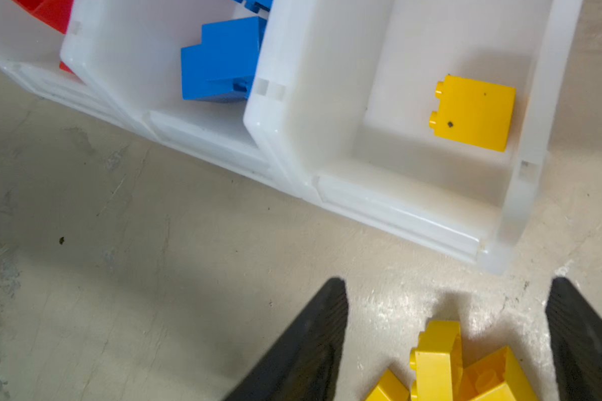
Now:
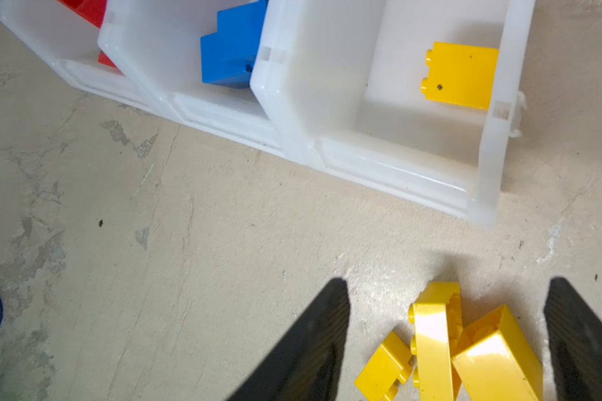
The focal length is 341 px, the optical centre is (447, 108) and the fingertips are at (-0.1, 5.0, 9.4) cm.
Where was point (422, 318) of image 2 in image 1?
[425, 366]
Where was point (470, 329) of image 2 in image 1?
[471, 371]
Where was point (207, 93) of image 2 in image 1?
[188, 113]
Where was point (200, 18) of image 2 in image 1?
[181, 27]
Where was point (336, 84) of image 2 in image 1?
[334, 111]
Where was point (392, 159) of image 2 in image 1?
[398, 202]
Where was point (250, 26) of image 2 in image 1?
[240, 45]
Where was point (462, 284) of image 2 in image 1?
[463, 323]
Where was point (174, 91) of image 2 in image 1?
[149, 109]
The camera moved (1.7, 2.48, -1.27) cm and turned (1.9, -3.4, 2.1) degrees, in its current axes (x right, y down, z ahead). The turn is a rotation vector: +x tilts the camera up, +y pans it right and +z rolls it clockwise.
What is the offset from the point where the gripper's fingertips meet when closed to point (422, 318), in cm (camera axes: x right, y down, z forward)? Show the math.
Match in image 1: (425, 366)
Lens distortion: small
Without the rotation = (425, 366) rotated by (-1.9, 3.4, -2.1) degrees = (455, 384)
Parallax in y = 384 − 318 = 66 px
Pixels from centre = 384 − 108 = 276 px
Depth = (focal length × move down − pixels from centre × move ahead) ÷ parallax = (341 × 2.48 − 276 × (-1.27)) ÷ 66 = (845.68 − (-350.52)) ÷ 66 = 1196.2 ÷ 66 = 18.1 cm
Right of the camera ≈ -1.3 cm
Down from the camera ≈ 10.4 cm
Offset = (right, down, depth) − fingertips = (-1.3, 10.4, 18.1) − (-0.1, 5.0, 9.4) = (-1.2, 5.4, 8.7) cm
If I closed now, would that point be between the fingertips? no
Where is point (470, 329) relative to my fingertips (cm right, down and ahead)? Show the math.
Match in image 1: (471, 371)
Lens distortion: small
Without the rotation = (471, 371) rotated by (-1.9, 3.4, -2.1) degrees = (503, 390)
Parallax in y = 390 − 329 = 61 px
Pixels from centre = 390 − 108 = 282 px
Depth = (focal length × move down − pixels from centre × move ahead) ÷ parallax = (341 × 2.48 − 282 × (-1.27)) ÷ 61 = (845.68 − (-358.14)) ÷ 61 = 1203.82 ÷ 61 = 19.7 cm
Right of the camera ≈ 1.3 cm
Down from the camera ≈ 12.0 cm
Offset = (right, down, depth) − fingertips = (1.3, 12.0, 19.7) − (-0.1, 5.0, 9.4) = (1.4, 7.0, 10.3) cm
If I closed now, would that point be between the fingertips? no
